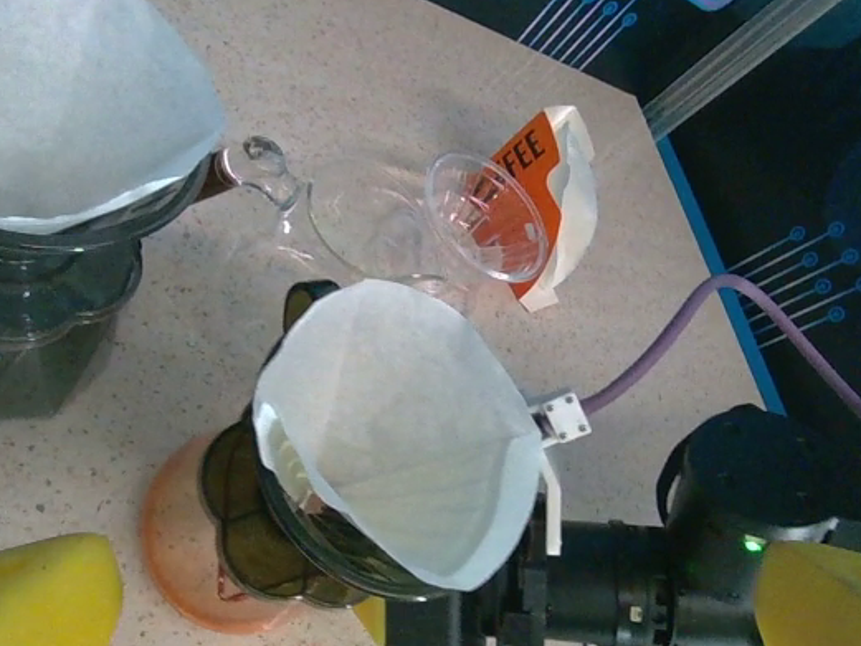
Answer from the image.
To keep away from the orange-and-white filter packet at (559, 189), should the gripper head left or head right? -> left
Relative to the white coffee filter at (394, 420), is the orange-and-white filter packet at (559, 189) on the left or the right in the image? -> right
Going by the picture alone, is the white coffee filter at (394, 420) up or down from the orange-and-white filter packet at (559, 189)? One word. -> down
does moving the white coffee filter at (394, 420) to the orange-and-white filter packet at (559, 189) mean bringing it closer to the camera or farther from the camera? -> farther
